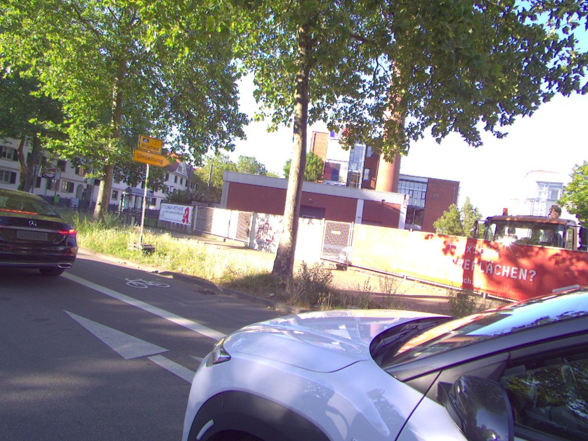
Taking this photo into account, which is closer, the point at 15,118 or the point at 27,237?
the point at 27,237

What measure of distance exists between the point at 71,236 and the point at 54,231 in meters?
0.40

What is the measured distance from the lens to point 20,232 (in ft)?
18.8

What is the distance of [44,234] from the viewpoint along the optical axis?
5992 millimetres

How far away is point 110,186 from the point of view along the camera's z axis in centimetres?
1644

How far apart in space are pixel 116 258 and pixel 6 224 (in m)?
4.79

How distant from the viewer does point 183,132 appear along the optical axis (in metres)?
20.4

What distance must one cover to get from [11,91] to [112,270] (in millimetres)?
27245

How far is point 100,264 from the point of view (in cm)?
923

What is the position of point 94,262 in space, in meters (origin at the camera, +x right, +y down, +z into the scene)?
(-5.05, 1.03, 9.37)

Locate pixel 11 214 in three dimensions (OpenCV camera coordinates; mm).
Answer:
(-4378, -80, 5827)

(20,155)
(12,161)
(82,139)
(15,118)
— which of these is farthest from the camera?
(12,161)

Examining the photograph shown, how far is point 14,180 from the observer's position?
50740 millimetres

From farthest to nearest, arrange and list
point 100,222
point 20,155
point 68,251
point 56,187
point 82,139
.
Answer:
point 56,187
point 20,155
point 82,139
point 100,222
point 68,251

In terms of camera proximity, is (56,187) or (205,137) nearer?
(205,137)

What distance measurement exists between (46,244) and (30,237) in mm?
237

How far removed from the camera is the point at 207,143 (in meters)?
19.8

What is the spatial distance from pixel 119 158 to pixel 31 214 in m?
10.9

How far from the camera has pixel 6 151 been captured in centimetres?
4987

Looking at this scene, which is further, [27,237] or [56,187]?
[56,187]

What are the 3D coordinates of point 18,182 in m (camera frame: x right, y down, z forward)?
(-37.62, -4.90, 51.28)

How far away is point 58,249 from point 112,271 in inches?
99.1

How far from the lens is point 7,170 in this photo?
4995cm
